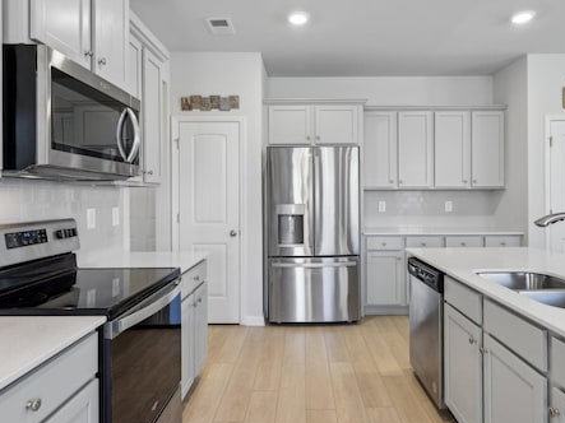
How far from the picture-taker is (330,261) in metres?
4.08

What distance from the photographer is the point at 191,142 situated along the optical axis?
13.7 feet

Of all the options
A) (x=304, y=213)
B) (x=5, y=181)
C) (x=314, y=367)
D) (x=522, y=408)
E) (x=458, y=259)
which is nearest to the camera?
(x=522, y=408)

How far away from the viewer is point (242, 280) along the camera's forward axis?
164 inches

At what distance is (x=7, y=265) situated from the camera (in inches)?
66.6

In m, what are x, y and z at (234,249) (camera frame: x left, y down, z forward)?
(0.46, 0.36, 4.17)

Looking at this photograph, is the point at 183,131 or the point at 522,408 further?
the point at 183,131

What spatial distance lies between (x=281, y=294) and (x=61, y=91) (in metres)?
2.92

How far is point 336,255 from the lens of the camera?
4.08 m

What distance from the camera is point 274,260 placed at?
413 centimetres

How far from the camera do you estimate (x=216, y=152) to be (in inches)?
164

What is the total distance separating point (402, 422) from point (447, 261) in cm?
91

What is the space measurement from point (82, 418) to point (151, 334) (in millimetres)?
520

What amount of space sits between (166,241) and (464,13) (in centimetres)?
324

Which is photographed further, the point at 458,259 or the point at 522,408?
the point at 458,259

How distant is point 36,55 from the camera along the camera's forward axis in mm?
1459

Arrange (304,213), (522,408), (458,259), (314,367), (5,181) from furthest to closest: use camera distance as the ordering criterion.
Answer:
1. (304,213)
2. (314,367)
3. (458,259)
4. (5,181)
5. (522,408)

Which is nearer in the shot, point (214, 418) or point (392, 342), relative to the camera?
point (214, 418)

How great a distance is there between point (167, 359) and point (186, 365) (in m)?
0.52

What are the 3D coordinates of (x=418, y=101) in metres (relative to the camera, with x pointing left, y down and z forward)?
(-1.59, -1.28, 4.90)

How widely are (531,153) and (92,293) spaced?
4.10 metres

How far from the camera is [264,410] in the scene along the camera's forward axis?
2531 mm

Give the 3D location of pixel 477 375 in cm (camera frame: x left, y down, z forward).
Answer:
(-85, 71, 185)
